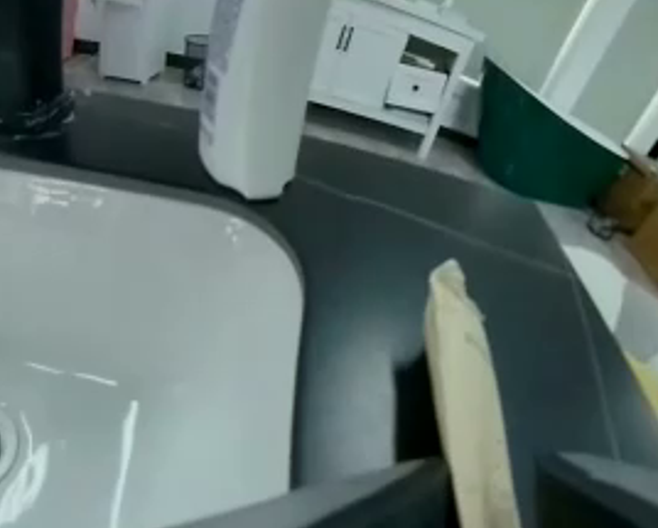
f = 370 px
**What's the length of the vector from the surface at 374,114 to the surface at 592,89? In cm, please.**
I'd say 174.8 cm.

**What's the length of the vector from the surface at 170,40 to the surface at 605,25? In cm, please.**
I'd say 277.1 cm.

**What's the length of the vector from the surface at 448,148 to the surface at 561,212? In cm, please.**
I'd say 87.3 cm.

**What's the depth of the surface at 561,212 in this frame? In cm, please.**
Close to 206.9 cm.

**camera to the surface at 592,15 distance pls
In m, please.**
Estimated at 1.758 m.

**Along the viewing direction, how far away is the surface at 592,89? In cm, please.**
It's about 215.0 cm away.

